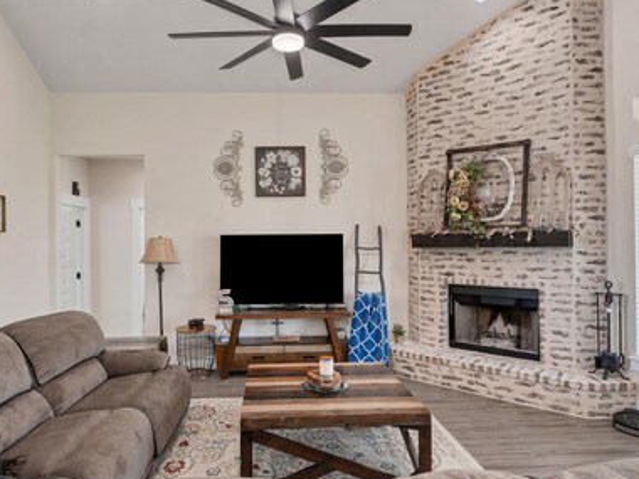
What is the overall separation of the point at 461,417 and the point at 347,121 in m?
3.37

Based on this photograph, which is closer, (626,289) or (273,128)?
(626,289)

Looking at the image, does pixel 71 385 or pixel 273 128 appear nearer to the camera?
pixel 71 385

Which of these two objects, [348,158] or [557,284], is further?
[348,158]

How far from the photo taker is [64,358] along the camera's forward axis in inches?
97.6

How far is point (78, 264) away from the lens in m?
5.17

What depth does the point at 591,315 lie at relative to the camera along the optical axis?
3.75 m

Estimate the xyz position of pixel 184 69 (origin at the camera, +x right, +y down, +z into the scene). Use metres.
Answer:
(-1.53, -1.89, 4.42)

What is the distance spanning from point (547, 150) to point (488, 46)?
1226mm

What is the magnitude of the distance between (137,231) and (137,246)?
0.23m

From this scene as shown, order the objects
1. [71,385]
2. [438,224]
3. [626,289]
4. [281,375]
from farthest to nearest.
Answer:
[438,224] → [626,289] → [281,375] → [71,385]

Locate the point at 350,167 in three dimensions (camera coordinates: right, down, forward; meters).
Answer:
(0.34, -0.87, 4.94)

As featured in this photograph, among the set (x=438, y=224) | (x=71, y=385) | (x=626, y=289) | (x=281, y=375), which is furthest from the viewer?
(x=438, y=224)

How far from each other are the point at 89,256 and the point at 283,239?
2.96 m

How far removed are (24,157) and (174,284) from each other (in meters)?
2.09

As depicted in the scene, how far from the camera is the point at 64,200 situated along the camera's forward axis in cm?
475

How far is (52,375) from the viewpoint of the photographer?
93.1 inches

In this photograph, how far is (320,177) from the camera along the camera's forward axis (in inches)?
193

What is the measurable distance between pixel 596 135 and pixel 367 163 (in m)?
2.19

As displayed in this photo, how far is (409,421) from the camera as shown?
87.8 inches

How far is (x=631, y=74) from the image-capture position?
353cm

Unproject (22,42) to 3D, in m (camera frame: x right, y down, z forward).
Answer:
(-3.09, -2.04, 3.95)

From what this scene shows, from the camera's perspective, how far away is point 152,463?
7.49 feet
